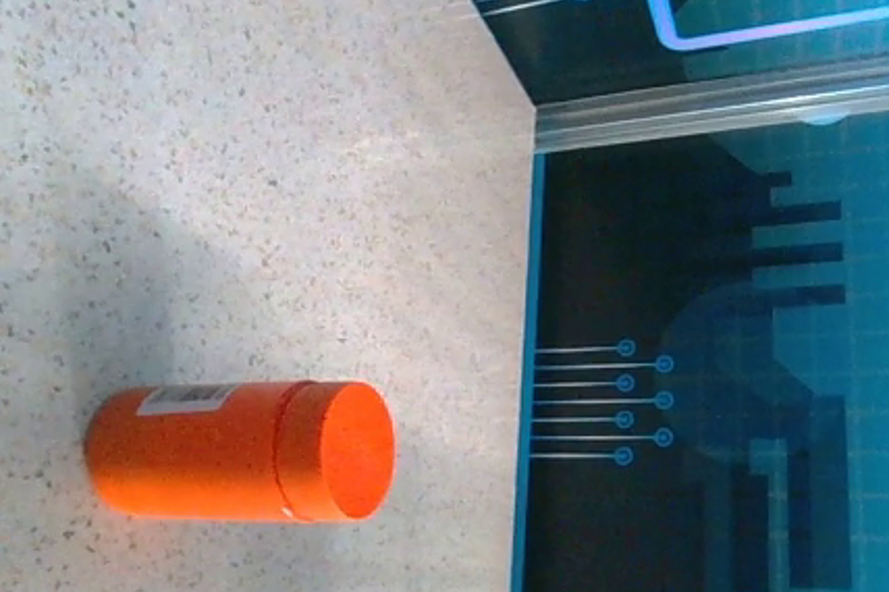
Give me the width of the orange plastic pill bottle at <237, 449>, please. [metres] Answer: My estimate is 0.050 m.
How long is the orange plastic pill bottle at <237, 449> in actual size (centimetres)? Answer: About 11.8 cm.
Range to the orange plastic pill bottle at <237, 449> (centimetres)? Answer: Roughly 28.3 cm.
